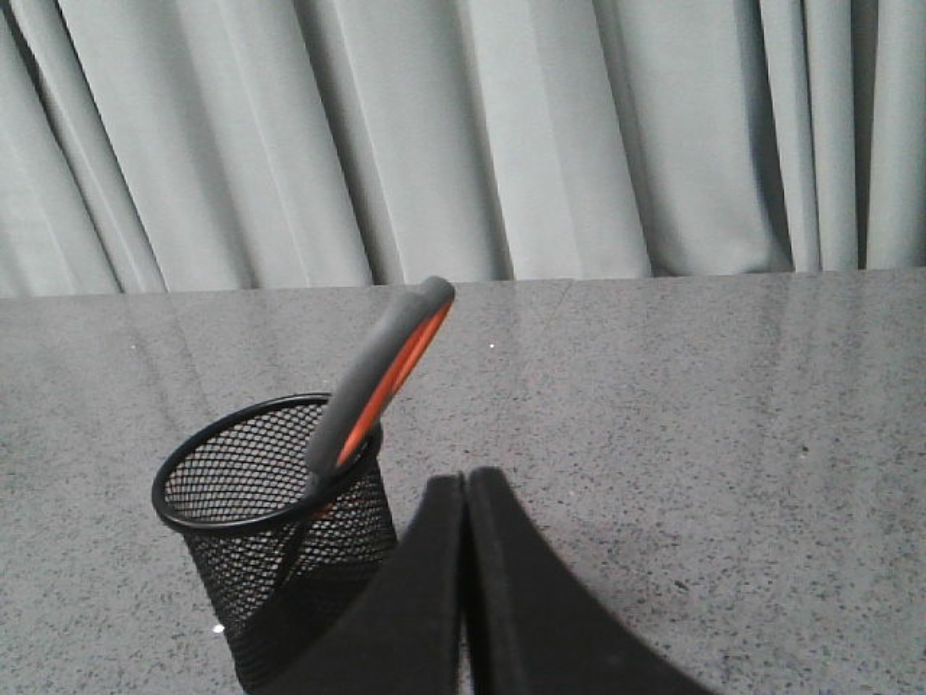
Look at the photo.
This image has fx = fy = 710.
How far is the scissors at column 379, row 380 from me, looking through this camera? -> about 19.9 centimetres
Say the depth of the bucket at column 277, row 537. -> about 24.0 centimetres
